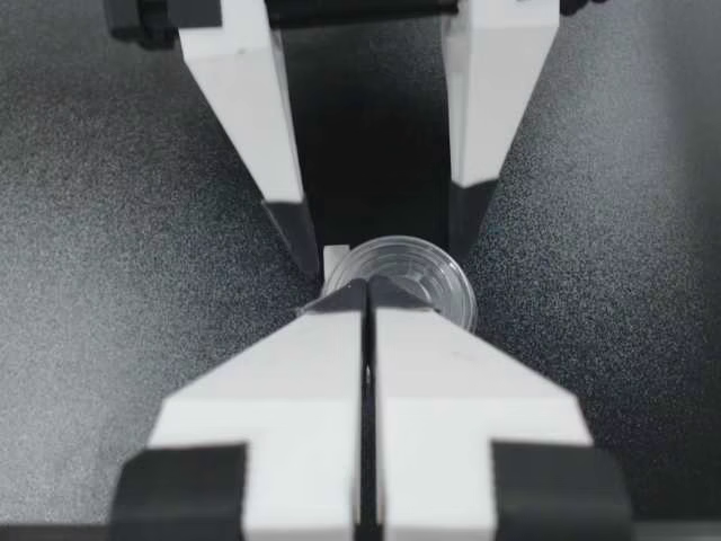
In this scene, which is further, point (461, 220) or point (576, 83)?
point (576, 83)

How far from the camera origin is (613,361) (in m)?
0.227

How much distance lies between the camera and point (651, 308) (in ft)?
0.758

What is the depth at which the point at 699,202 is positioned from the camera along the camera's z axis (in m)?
0.240

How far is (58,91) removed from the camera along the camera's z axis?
0.862 feet

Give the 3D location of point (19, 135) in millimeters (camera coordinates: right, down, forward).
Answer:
(-122, -52, 258)

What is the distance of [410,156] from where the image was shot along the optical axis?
249 millimetres

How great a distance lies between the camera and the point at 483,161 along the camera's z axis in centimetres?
18.0

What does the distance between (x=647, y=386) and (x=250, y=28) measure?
158 millimetres

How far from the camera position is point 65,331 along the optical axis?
23.5cm

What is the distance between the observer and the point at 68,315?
0.777 feet

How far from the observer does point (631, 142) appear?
0.248 metres

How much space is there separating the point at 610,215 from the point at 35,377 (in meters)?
0.196

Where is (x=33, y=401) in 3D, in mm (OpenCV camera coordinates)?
(-103, 38, 228)

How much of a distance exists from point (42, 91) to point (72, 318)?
0.089 metres

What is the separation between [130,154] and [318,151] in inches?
2.62

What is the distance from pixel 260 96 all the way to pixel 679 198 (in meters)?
0.151

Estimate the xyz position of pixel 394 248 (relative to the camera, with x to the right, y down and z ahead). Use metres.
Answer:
(0.012, -0.010, 0.224)

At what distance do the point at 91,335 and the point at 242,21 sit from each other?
0.406ft
